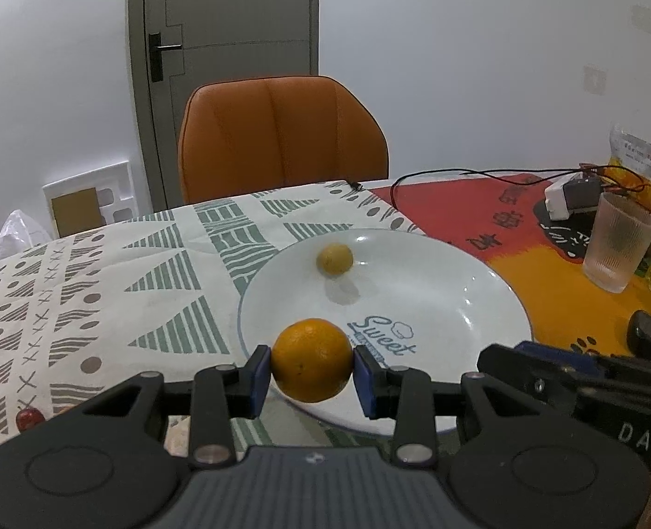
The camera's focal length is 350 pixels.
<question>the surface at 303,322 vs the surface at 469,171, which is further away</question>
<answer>The surface at 469,171</answer>
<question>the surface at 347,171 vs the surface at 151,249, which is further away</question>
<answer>The surface at 347,171</answer>
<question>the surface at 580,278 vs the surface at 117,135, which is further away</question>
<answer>The surface at 117,135</answer>
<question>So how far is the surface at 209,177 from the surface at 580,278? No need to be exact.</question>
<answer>Approximately 62 centimeters</answer>
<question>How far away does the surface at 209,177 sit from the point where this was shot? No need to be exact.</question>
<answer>Approximately 61 centimeters</answer>
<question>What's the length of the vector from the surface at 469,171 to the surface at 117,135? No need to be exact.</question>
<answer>Approximately 146 centimeters</answer>
